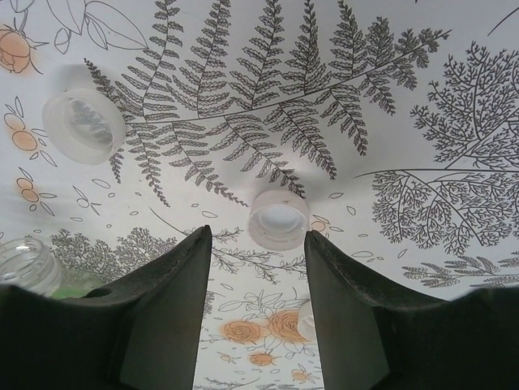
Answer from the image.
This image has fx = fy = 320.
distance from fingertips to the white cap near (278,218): 1.9 cm
